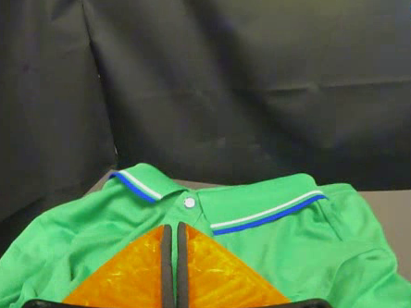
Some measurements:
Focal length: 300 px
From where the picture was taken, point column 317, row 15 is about 655 mm away.
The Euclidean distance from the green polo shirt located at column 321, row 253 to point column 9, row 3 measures 778 mm.
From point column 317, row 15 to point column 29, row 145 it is 816 mm.
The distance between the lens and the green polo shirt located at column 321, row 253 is 209 mm.
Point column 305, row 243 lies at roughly 224 mm from the camera.
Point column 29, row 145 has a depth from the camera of 665 mm.
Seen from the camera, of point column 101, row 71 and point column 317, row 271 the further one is point column 101, row 71.
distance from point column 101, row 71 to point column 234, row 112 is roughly 400 mm
